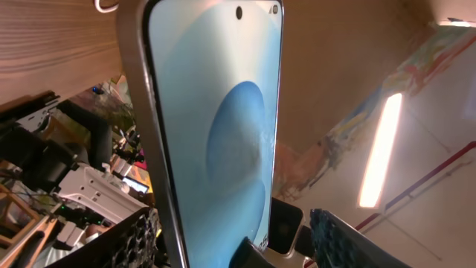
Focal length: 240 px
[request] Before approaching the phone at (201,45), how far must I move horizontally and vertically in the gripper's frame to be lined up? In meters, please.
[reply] 0.01 m left, 0.06 m up.
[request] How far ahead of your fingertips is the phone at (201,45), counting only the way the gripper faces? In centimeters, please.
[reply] 1 cm.
